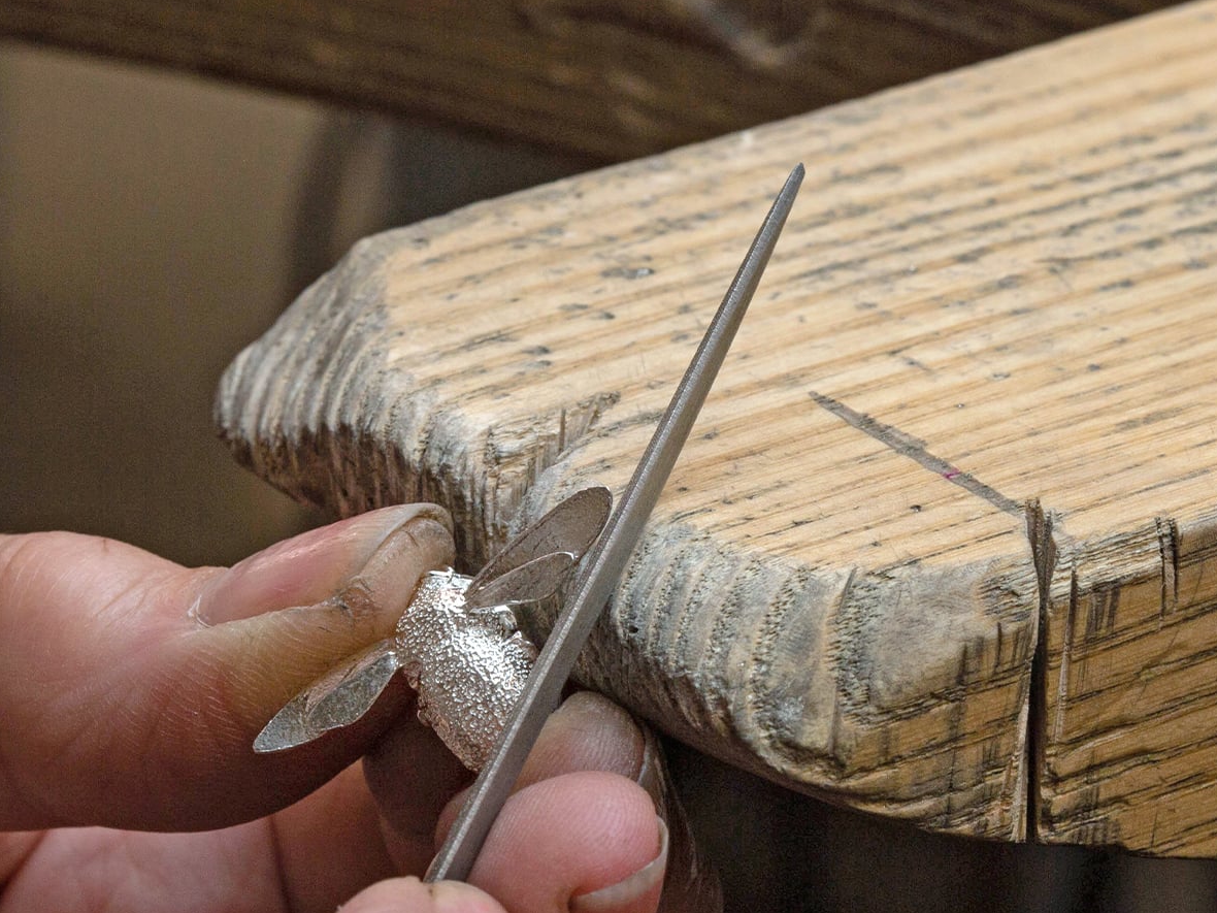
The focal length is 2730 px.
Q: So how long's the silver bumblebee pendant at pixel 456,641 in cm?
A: 3.1 cm
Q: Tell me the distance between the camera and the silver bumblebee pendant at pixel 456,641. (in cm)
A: 20.1 cm
